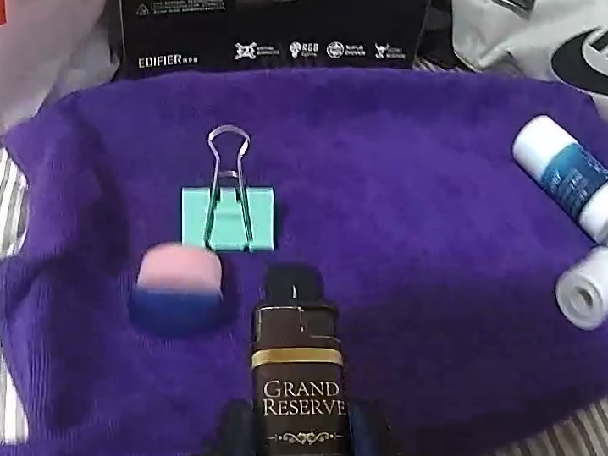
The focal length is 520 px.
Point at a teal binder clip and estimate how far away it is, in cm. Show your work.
Pixel: (226, 217)
Edge pixels: (180, 189), (273, 189)
Size in the image = 273 − 180 = 93 px
Actual size ≈ 4.1 cm
Distance from the camera = focal length × actual size ÷ size in the image = 520 × 4.1 ÷ 93 = 22.9 cm
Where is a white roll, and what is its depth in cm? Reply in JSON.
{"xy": [588, 288], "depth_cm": 21.4}
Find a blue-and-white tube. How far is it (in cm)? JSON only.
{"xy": [570, 179], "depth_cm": 25.9}
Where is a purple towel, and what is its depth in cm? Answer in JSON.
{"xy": [394, 168], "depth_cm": 28.2}
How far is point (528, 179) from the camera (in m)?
0.291
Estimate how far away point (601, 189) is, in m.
0.247
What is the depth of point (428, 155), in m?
0.294
